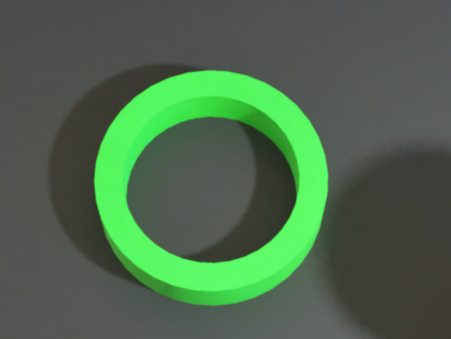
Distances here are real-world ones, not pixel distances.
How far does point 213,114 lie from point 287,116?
40mm

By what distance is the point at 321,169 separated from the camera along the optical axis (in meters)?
0.612

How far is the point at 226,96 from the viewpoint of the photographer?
2.044 ft

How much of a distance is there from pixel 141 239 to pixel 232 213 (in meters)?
0.050

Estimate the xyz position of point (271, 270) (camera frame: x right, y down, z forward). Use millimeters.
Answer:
(19, 42, 596)

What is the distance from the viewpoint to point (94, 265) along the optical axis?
0.622 meters

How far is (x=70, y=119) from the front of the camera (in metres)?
0.645

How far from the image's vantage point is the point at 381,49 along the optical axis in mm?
657

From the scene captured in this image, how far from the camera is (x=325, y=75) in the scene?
65.3 centimetres

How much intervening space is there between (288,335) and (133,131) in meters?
0.110

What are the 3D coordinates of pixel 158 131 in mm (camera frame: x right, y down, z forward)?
(-30, -17, 639)

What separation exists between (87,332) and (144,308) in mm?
26

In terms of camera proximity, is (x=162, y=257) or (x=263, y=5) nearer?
(x=162, y=257)

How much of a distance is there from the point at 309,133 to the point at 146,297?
0.329 feet

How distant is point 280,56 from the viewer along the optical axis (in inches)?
25.82

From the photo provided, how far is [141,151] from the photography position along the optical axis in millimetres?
639

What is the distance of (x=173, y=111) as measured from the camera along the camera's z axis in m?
0.629

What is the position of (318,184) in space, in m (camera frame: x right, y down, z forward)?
(0.040, 0.006, 0.609)

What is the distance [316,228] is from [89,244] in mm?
101

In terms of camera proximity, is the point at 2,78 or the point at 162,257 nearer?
the point at 162,257

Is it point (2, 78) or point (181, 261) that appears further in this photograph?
point (2, 78)
